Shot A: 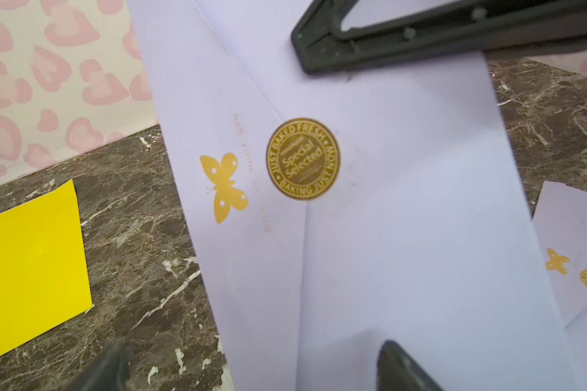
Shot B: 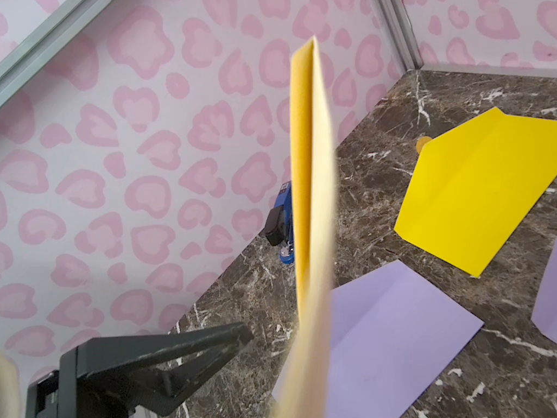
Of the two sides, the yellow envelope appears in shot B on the right.
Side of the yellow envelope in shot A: left.
